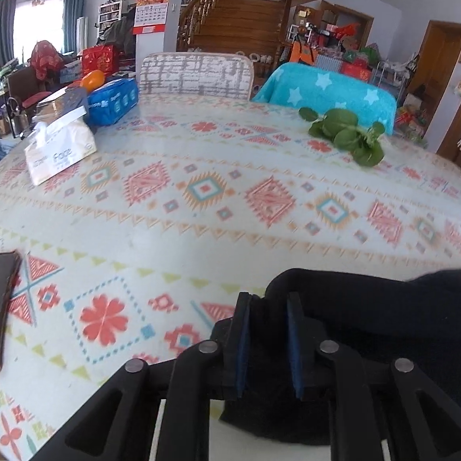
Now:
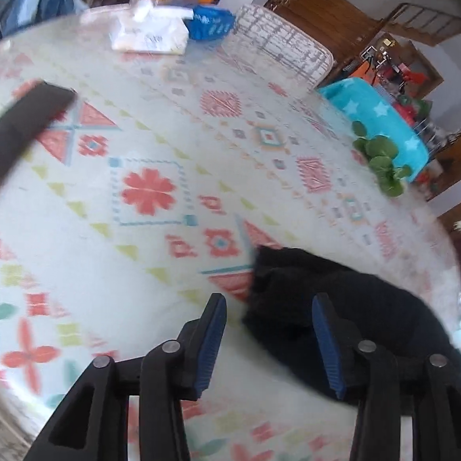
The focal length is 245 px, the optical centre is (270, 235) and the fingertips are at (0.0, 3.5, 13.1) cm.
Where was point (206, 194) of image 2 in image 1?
[155, 295]
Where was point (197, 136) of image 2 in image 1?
[130, 236]
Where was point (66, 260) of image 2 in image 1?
[67, 407]
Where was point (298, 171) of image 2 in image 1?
[249, 207]
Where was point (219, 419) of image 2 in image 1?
out of view
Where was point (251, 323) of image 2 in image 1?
[244, 420]
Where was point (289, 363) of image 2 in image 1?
[301, 440]
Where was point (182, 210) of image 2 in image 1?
[137, 325]
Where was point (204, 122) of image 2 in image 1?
[132, 215]
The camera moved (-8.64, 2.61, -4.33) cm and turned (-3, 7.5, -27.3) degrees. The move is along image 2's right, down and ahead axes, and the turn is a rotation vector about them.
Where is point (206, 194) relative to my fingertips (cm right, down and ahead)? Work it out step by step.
In image 1: (155, 295)
Lens distortion: too large to triangulate
Estimated depth ≈ 24.3 cm
Right of the camera ≈ -6.6 cm
Down from the camera ≈ -4.3 cm
From the fingertips = (right, down, depth) - fingertips = (-6.6, -4.3, 24.3) - (0.0, 3.5, 13.1) = (-6.6, -7.8, 11.2) cm
If I closed now, would that point be between the fingertips? no
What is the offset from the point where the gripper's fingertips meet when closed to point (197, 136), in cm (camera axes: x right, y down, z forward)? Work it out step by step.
In image 1: (130, 236)
Lens distortion: too large to triangulate
Estimated depth ≈ 27.4 cm
Right of the camera ≈ -8.9 cm
Down from the camera ≈ -12.2 cm
From the fingertips = (right, down, depth) - fingertips = (-8.9, -12.2, 27.4) - (0.0, 3.5, 13.1) = (-8.9, -15.7, 14.3) cm
If I closed now, would that point be between the fingertips? no
